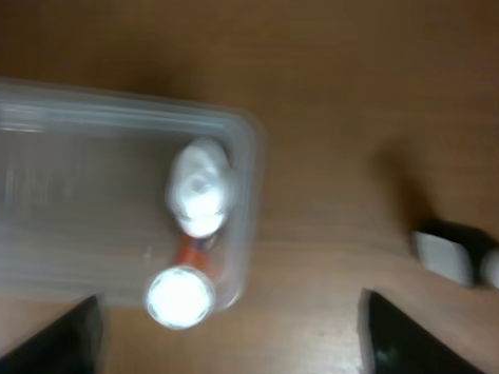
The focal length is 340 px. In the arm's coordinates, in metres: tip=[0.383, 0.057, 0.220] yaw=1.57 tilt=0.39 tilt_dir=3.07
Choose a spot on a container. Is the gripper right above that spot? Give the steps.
Container: at (29, 216)
Going straight down, the gripper lands at: (214, 232)
Offset right in the image ≈ -0.177 m
Offset up in the image ≈ -0.001 m
Image right, in the arm's axes = (cos(yaw), sin(yaw)) = (cos(1.57), sin(1.57)) = (0.001, 1.000)
Image up, in the arm's axes = (-sin(yaw), cos(yaw)) = (-1.000, 0.001)
Move = offset right * image right + offset up * image up = -0.177 * (0.001, 1.000) + (-0.001) * (-1.000, 0.001) = (0.001, -0.177) m
Target = tip + move = (0.383, 0.057) + (0.001, -0.177) = (0.384, -0.120) m
Distance to move = sqrt(0.001^2 + (-0.177)^2) = 0.177 m
Lined up (within 0.02 m)? 0.177 >= 0.02, so no
